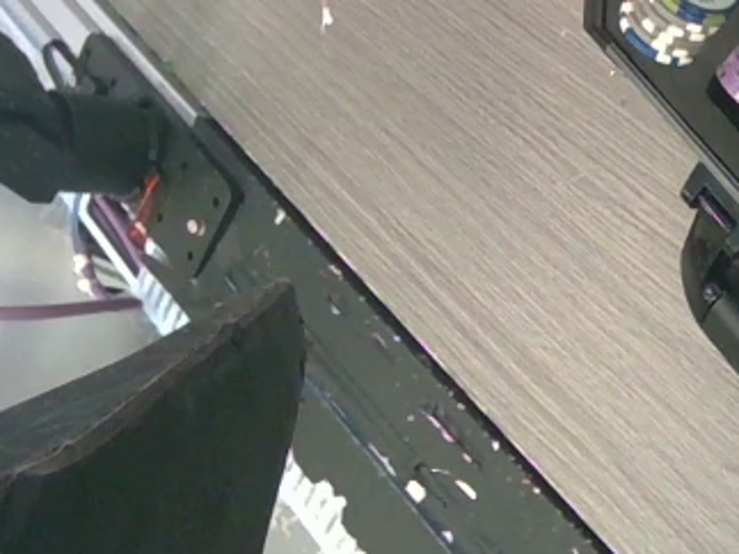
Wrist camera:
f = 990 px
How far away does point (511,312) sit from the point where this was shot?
Roughly 480 millimetres.
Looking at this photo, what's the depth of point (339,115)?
Roughly 566 millimetres.
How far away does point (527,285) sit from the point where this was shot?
Roughly 474 millimetres.
